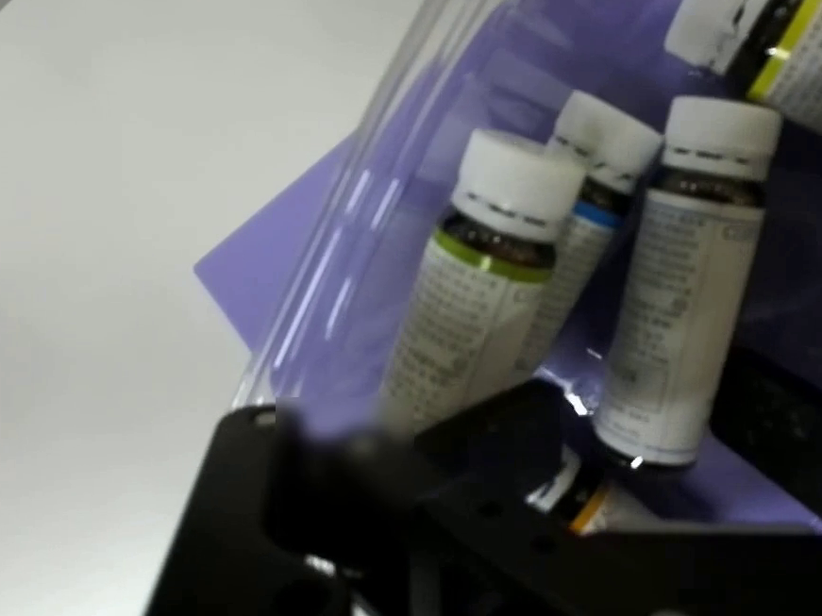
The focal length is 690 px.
(1) What's the grasp width for the white-labelled bottle @ 702,215?
(A) 2.2cm
(B) 7.3cm
(C) 3.2cm
(D) 4.9cm
Solution: A
(2) How long is the white-labelled bottle @ 702,215 in actual size?
(A) 3.4cm
(B) 0.8cm
(C) 7.2cm
(D) 1.6cm
Solution: C
